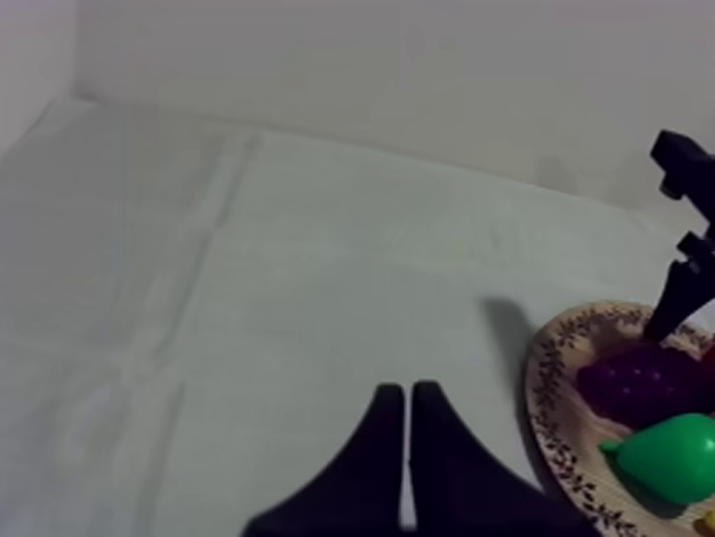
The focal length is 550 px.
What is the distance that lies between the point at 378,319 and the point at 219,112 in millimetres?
375

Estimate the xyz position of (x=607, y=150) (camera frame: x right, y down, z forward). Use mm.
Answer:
(337, -162, 685)

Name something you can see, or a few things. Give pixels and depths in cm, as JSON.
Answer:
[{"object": "plain pale wall", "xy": [485, 73], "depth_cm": 63.2}]

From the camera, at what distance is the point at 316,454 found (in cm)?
31.2

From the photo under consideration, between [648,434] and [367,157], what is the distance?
17.65 inches

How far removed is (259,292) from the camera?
418mm

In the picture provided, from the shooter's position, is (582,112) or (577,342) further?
(582,112)

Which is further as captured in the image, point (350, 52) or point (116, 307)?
point (350, 52)

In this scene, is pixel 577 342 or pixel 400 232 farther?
pixel 400 232

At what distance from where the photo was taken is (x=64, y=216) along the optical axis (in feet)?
1.444

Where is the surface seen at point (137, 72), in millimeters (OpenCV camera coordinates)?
(-278, -244, 622)

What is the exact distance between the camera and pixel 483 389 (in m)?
0.384

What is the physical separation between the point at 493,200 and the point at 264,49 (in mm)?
324

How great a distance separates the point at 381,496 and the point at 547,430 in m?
0.299

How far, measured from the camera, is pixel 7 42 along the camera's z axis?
0.443 metres

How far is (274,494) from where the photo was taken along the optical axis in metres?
0.284

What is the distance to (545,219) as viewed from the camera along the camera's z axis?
0.622 meters

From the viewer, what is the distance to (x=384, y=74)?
24.90 inches
